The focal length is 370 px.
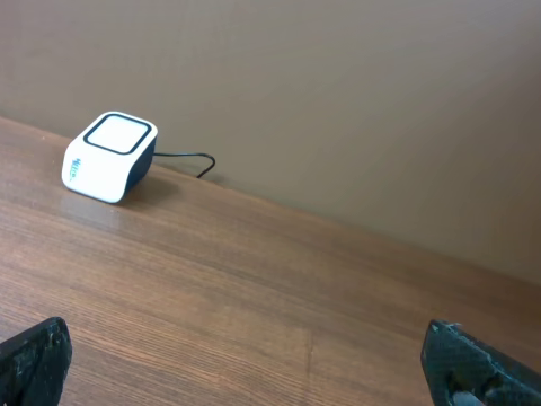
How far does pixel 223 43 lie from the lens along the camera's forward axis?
1.826 ft

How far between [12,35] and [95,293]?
507mm

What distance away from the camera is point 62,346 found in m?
0.09

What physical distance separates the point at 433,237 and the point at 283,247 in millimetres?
305

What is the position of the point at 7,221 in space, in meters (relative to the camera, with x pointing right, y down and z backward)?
(-0.288, 0.020, -0.378)

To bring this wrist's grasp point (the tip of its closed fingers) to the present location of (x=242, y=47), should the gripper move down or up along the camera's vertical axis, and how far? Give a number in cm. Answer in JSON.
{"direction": "up", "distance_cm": 27.3}

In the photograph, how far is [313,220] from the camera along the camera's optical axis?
0.62 meters

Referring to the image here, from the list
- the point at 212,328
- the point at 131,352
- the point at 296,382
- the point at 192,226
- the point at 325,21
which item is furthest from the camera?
the point at 325,21

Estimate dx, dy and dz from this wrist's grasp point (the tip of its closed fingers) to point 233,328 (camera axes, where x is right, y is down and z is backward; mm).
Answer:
(-29, 87, -257)

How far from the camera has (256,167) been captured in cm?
63.3

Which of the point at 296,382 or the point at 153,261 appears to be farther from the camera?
the point at 153,261

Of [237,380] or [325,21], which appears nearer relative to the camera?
[237,380]

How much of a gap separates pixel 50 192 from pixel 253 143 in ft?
1.03

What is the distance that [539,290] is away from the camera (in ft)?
2.16

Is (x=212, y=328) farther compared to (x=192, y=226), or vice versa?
(x=192, y=226)

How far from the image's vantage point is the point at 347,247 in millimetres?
577

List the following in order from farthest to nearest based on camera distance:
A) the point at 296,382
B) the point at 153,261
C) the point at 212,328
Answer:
the point at 153,261 > the point at 212,328 > the point at 296,382

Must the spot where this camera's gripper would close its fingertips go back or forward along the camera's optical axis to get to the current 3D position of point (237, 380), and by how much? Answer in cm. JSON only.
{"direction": "forward", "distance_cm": 20.5}

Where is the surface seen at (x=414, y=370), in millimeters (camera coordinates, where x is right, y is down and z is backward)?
(146, 171, -381)

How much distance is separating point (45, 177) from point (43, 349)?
48.2 cm

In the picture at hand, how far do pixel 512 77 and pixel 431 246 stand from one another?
29.3 centimetres

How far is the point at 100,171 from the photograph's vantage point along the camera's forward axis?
46.0cm

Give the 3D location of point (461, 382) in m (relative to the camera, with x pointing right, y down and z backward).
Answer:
(0.041, 0.039, -0.082)

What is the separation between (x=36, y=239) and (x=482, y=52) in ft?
2.07

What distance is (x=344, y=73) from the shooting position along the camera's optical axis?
1.848 ft

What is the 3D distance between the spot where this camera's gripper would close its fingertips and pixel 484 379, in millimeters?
52

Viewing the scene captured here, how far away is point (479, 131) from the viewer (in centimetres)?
58.5
